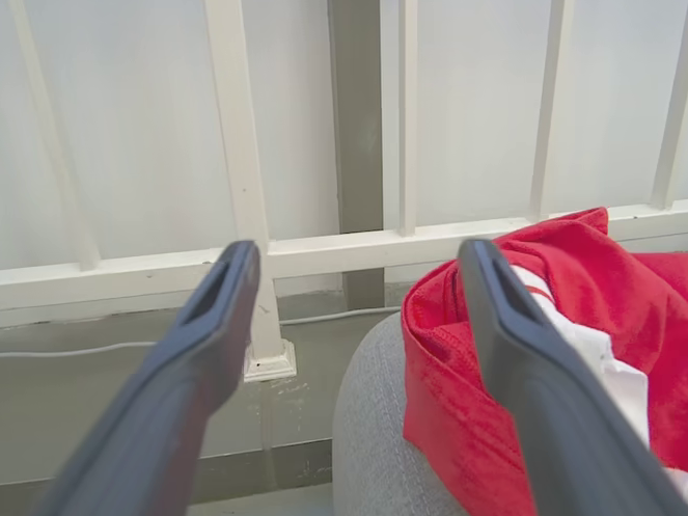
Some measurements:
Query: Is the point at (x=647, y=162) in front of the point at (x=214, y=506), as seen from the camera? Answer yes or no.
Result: No.
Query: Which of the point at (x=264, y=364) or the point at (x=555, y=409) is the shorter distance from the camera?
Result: point at (x=555, y=409)
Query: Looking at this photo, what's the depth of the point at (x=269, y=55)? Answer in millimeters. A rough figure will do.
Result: 795
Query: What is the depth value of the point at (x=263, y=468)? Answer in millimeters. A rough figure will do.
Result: 625
